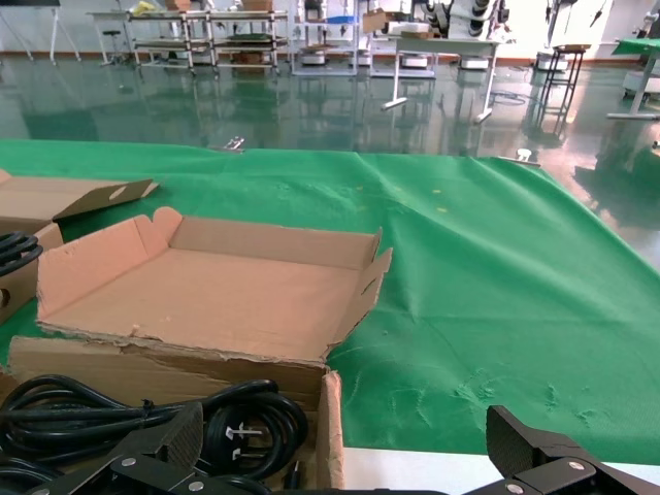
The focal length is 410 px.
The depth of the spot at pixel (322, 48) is 470.8 cm.
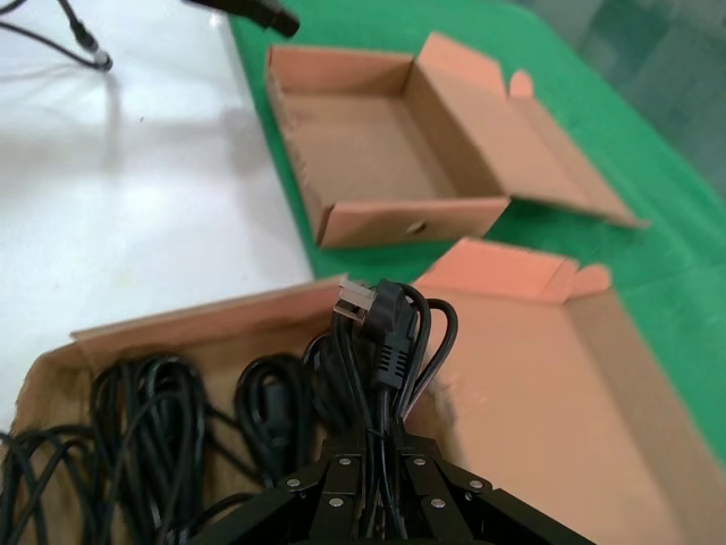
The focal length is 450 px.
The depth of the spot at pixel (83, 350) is 25.7 cm.
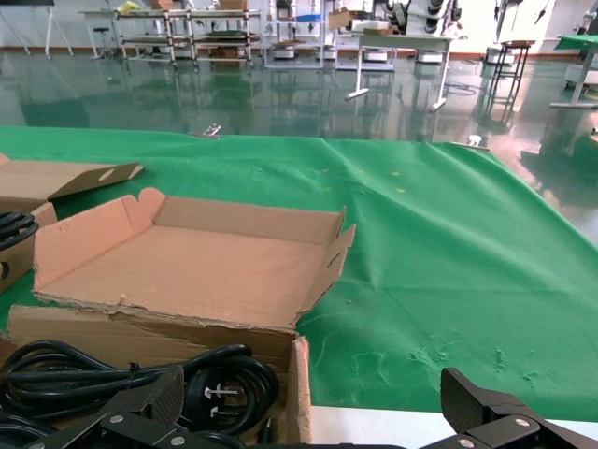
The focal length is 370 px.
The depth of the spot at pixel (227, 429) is 21.8 cm.
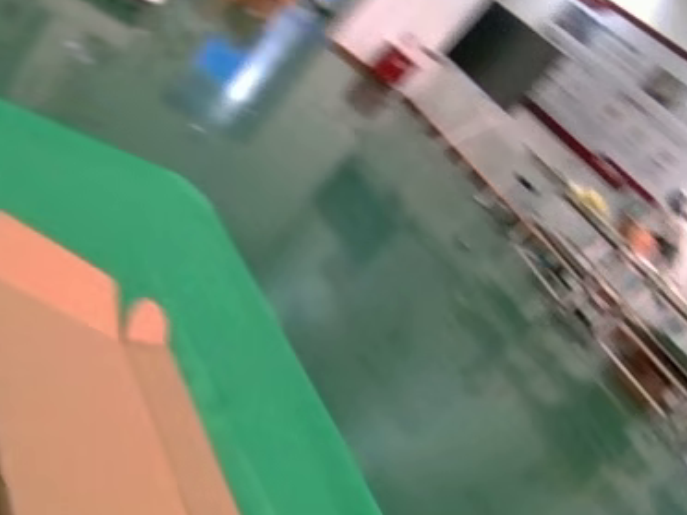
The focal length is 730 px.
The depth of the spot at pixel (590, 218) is 554.4 cm.
